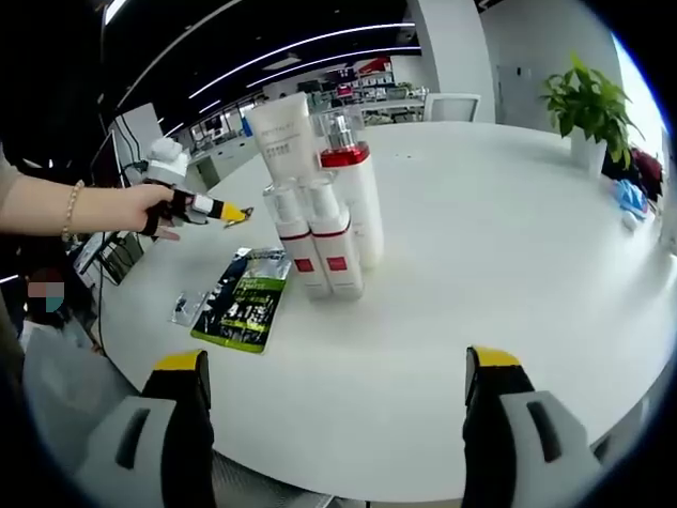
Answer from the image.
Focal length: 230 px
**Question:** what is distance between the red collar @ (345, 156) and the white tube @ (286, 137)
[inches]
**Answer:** ~2.2 inches.

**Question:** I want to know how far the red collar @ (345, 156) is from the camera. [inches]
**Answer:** ~6.6 inches.

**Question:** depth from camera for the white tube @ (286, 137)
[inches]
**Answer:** ~6.8 inches.

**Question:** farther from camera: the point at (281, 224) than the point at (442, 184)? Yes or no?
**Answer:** No.

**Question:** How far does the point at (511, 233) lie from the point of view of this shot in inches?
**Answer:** ~8.9 inches.

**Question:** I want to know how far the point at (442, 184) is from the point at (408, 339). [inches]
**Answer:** ~11.7 inches.

